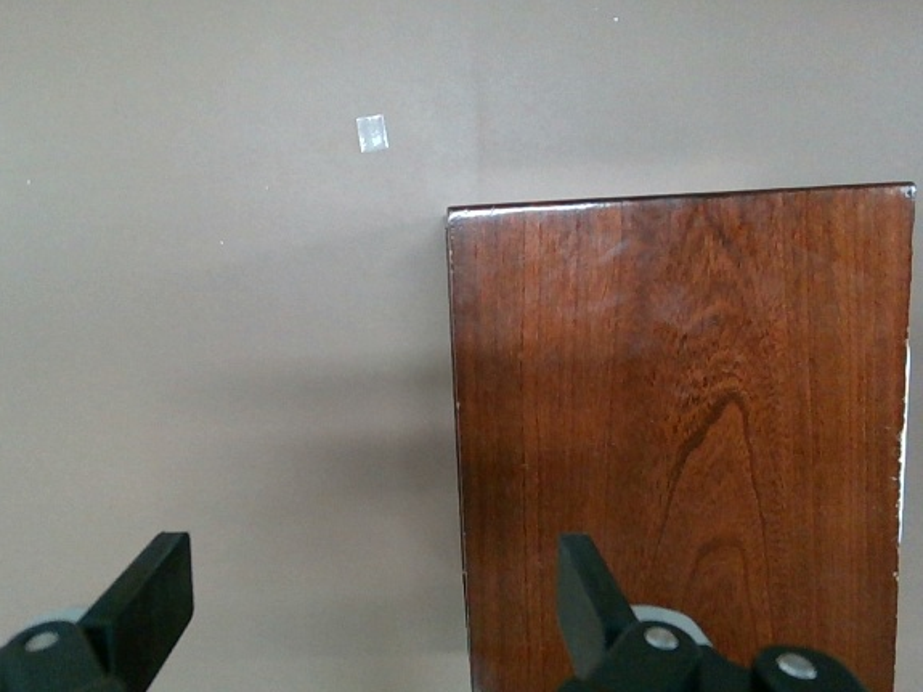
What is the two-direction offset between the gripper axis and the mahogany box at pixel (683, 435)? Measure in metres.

0.165m to the right; 0.025m down

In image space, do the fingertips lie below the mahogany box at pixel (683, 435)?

yes

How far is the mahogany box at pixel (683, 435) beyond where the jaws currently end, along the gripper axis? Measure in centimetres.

19.2cm

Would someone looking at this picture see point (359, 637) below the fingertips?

yes

